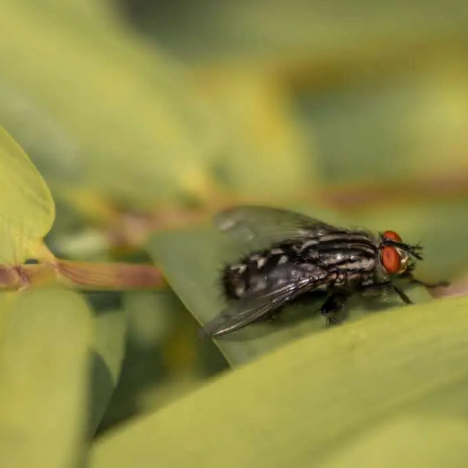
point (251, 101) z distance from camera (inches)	2.6
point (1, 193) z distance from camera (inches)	2.5
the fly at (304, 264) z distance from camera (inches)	2.5
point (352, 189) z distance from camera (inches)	2.6
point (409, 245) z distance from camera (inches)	2.5
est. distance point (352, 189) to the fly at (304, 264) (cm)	0.5
